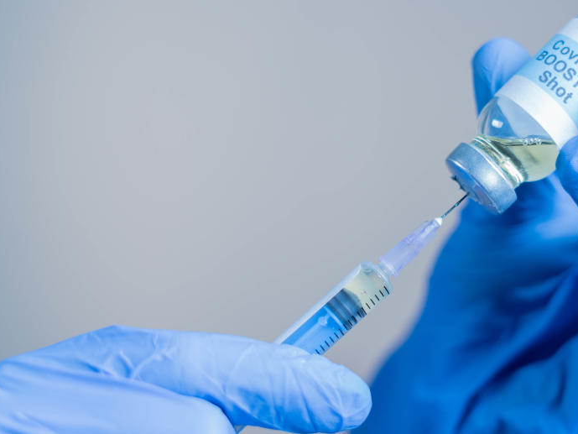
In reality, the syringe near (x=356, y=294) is 1.0 centimeters wide.
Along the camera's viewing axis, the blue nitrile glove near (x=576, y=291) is 19.9 centimeters out.
